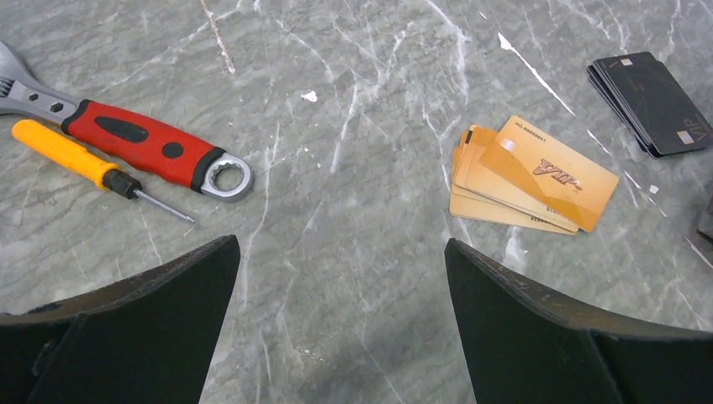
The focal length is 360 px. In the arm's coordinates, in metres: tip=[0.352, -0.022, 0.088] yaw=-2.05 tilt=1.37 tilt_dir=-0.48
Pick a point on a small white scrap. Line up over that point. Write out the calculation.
Small white scrap: at (310, 97)
Spot straight below the gripper: (343, 293)
Error right in the image: about -0.029 m
Error up in the image: about 0.147 m
Image right, in the arm's axes = (cos(yaw), sin(yaw)) = (cos(-2.05), sin(-2.05)) = (-0.461, -0.887)
Image up, in the arm's axes = (-sin(yaw), cos(yaw)) = (0.887, -0.461)
Move = error right * image right + error up * image up = -0.029 * (-0.461, -0.887) + 0.147 * (0.887, -0.461) = (0.144, -0.042) m
Goal = tip + move = (0.352, -0.022) + (0.144, -0.042) = (0.496, -0.064) m
Length of the move = sqrt(0.144^2 + (-0.042)^2) = 0.150 m
Lined up already (within 0.02 m)? 0.150 >= 0.02, so no
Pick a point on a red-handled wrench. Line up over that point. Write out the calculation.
Red-handled wrench: at (155, 146)
Spot straight below the gripper: (343, 293)
Error right in the image: about -0.126 m
Error up in the image: about 0.088 m
Image right, in the arm's axes = (cos(yaw), sin(yaw)) = (cos(-2.05), sin(-2.05)) = (-0.461, -0.887)
Image up, in the arm's axes = (-sin(yaw), cos(yaw)) = (0.887, -0.461)
Move = error right * image right + error up * image up = -0.126 * (-0.461, -0.887) + 0.088 * (0.887, -0.461) = (0.136, 0.071) m
Goal = tip + move = (0.352, -0.022) + (0.136, 0.071) = (0.488, 0.049) m
Length of the move = sqrt(0.136^2 + 0.071^2) = 0.153 m
Lined up already (within 0.02 m)? 0.153 >= 0.02, so no
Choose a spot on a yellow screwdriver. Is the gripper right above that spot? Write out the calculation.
Yellow screwdriver: at (35, 135)
Spot straight below the gripper: (343, 293)
Error right in the image: about -0.205 m
Error up in the image: about 0.093 m
Image right, in the arm's axes = (cos(yaw), sin(yaw)) = (cos(-2.05), sin(-2.05)) = (-0.461, -0.887)
Image up, in the arm's axes = (-sin(yaw), cos(yaw)) = (0.887, -0.461)
Move = error right * image right + error up * image up = -0.205 * (-0.461, -0.887) + 0.093 * (0.887, -0.461) = (0.177, 0.139) m
Goal = tip + move = (0.352, -0.022) + (0.177, 0.139) = (0.529, 0.117) m
Length of the move = sqrt(0.177^2 + 0.139^2) = 0.225 m
Lined up (within 0.02 m)? 0.225 >= 0.02, so no
